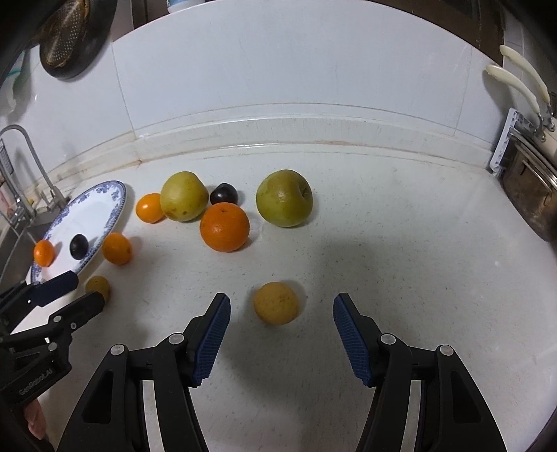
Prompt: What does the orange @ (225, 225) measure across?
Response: 4 cm

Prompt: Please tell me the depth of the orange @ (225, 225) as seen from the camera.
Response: 16 cm

